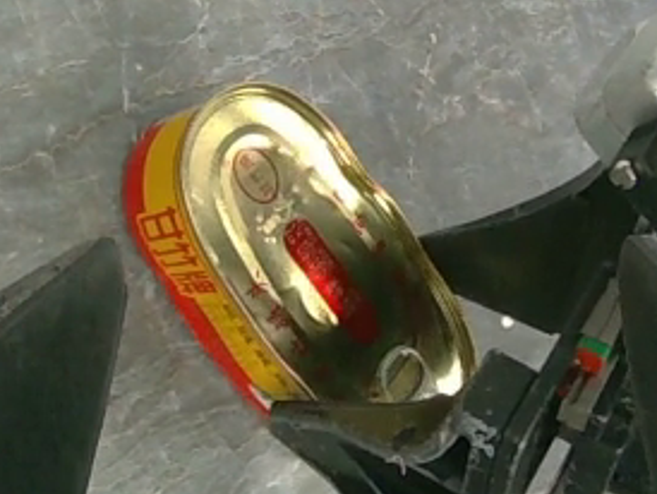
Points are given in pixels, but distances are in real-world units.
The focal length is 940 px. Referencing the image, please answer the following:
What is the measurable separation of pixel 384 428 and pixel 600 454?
2.24 inches

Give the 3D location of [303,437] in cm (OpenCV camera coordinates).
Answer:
(-0.7, 5.6, 28.8)

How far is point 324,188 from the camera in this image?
1.018 feet

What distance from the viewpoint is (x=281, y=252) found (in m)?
0.300

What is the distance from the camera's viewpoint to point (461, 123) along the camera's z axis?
0.418 meters

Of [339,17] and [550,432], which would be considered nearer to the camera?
[550,432]

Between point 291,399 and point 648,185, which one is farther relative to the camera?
point 291,399

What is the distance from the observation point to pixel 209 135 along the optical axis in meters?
0.286

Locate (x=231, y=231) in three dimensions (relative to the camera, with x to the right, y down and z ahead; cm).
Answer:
(-2.9, -0.5, 28.8)

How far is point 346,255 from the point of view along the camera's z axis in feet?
1.033

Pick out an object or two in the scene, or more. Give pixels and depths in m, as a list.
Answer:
- tin [298,272]: 0.303 m

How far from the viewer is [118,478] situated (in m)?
0.303

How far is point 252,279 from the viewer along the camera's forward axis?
0.957 ft

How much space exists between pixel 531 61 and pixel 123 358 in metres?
0.254

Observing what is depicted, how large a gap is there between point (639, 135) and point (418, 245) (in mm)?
150

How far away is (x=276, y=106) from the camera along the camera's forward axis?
301mm

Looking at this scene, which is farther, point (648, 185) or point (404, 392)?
point (404, 392)

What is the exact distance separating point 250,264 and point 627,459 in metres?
0.123
